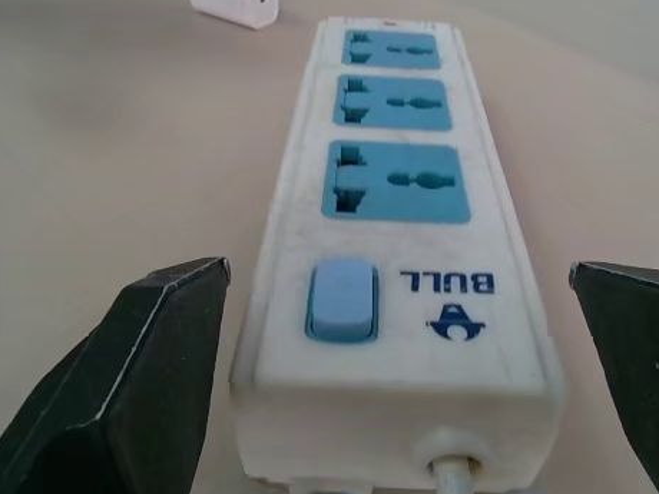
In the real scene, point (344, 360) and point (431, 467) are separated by 1.0 inches, point to point.
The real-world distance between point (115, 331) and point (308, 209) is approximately 2.4 inches.
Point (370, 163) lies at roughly 5.3 inches from the camera.
